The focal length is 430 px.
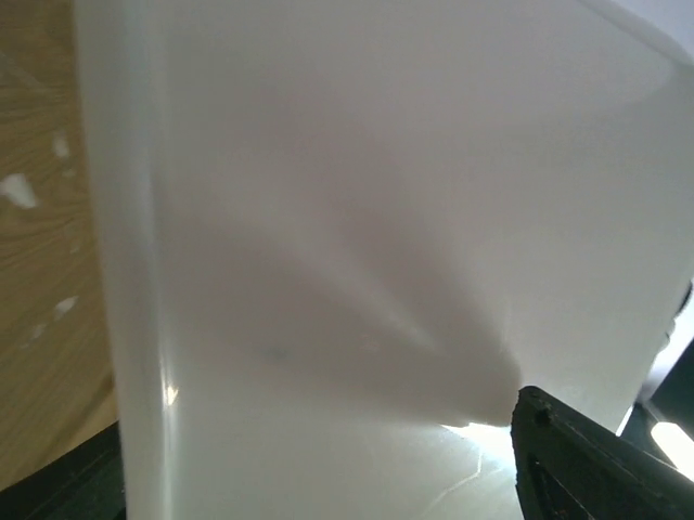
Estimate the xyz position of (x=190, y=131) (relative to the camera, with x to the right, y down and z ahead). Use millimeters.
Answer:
(-65, -56, 178)

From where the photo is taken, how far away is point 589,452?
2.55 inches

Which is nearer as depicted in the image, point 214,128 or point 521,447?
point 521,447

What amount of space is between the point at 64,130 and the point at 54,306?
8.2 centimetres

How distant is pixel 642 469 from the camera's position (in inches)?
2.29

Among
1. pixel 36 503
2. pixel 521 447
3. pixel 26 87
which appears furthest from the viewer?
pixel 26 87

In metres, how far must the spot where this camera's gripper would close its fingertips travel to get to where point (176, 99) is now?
0.15

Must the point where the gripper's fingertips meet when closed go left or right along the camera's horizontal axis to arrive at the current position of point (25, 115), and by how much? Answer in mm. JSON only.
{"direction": "left", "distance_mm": 123}

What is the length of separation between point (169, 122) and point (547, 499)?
18.3cm

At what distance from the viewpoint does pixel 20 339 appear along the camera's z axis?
7.02 inches

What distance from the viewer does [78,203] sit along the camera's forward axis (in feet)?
0.68

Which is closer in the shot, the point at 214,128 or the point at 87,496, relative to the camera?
the point at 87,496

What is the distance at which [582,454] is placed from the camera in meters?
0.07

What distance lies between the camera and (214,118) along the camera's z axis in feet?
0.58

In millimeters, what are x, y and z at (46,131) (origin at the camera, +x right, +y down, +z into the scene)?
(-125, -56, 176)

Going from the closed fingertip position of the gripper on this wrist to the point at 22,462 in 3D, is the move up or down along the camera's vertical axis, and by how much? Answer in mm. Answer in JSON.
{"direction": "down", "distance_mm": 57}

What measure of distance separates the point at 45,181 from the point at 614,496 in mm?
216

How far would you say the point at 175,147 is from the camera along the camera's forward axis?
180mm

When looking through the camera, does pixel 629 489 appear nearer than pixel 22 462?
Yes

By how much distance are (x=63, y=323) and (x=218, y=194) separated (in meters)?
0.11

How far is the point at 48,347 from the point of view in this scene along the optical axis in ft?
0.66

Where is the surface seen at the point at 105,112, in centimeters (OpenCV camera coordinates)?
(-10.9, -7.0, 19.2)

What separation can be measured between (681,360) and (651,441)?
0.20 meters

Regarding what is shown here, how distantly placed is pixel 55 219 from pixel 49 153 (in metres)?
0.03

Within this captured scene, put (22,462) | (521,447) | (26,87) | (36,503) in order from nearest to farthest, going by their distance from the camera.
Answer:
(36,503), (521,447), (26,87), (22,462)

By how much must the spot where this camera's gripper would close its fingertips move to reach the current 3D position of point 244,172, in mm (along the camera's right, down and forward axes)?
(-44, -73, 86)

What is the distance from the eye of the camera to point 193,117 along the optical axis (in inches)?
6.97
